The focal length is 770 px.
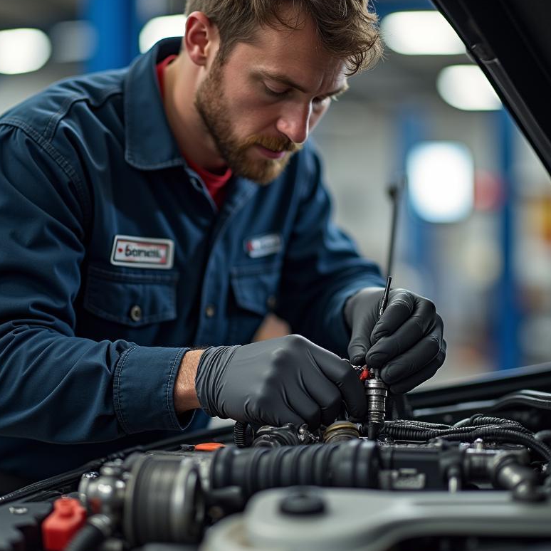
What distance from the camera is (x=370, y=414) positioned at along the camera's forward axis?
1.08m

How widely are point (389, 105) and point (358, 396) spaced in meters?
11.3

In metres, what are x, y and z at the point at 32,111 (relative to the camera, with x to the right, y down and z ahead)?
(-0.42, -0.28, 1.33)

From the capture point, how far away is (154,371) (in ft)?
3.56

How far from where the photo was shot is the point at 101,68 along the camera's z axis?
291cm

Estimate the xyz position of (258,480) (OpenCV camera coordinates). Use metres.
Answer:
(-0.02, 0.20, 0.76)

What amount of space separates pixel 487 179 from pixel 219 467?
1145cm

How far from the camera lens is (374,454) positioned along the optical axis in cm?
78

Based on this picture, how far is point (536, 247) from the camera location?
11445 millimetres

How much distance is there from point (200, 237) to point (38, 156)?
37cm

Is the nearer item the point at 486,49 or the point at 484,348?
the point at 486,49

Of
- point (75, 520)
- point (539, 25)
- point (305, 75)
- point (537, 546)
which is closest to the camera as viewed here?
point (537, 546)

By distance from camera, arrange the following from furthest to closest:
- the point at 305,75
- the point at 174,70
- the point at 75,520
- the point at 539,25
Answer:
the point at 174,70 → the point at 305,75 → the point at 539,25 → the point at 75,520

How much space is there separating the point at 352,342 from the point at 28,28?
295 inches

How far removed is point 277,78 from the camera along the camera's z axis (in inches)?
52.3

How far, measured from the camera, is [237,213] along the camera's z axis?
5.27 feet

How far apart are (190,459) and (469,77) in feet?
30.3

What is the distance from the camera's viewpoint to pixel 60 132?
1.31m

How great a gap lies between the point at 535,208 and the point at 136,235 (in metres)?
10.1

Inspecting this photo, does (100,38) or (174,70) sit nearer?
(174,70)

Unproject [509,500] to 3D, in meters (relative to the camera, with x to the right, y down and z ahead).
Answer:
(0.20, 0.20, 0.68)

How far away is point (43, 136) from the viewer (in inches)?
50.9

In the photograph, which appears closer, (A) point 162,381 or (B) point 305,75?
(A) point 162,381
